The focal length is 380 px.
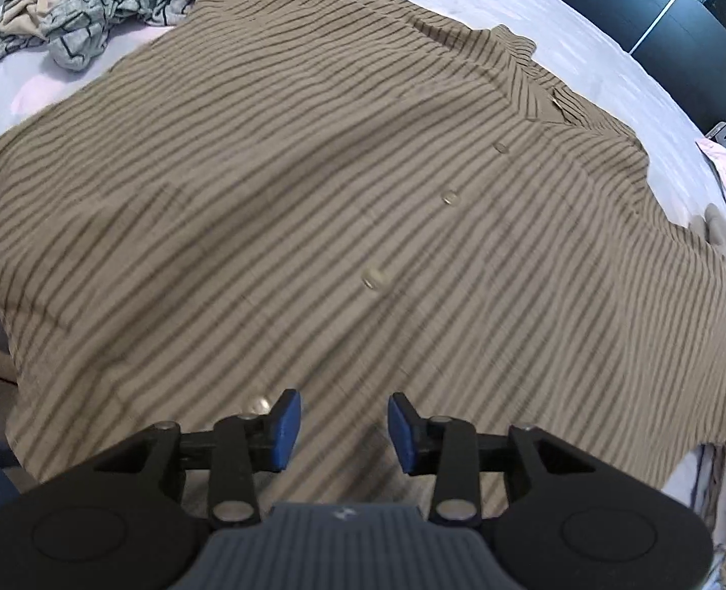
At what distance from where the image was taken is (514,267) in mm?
268

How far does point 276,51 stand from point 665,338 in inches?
18.57

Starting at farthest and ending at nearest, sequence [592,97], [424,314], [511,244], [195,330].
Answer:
1. [592,97]
2. [511,244]
3. [424,314]
4. [195,330]

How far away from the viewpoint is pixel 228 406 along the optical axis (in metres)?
0.174

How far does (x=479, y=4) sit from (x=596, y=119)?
37.3cm

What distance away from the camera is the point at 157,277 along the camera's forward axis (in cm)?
18.1

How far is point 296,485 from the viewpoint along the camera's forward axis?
17.0 centimetres

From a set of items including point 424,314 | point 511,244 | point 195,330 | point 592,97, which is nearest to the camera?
point 195,330

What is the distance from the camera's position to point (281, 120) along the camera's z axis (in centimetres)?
26.4

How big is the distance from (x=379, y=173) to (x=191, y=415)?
200 mm

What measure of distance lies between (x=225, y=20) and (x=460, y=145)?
0.281 meters

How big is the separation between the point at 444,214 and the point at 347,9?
0.292 metres

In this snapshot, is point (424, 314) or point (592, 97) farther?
point (592, 97)

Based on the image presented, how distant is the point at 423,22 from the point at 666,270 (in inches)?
16.73

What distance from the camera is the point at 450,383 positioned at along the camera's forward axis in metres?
0.212

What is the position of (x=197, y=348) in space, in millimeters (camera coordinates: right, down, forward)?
(-85, 27, 181)

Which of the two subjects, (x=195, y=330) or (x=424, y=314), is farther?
(x=424, y=314)

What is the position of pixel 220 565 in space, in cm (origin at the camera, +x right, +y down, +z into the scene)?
(-2.0, 3.8, 4.1)

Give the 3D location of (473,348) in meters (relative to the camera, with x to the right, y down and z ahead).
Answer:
(0.069, 0.033, 0.227)

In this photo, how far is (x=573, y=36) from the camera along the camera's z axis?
28.10 inches

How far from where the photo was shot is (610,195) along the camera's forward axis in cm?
36.7

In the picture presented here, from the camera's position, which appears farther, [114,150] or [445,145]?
[445,145]

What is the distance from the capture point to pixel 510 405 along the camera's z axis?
0.718ft
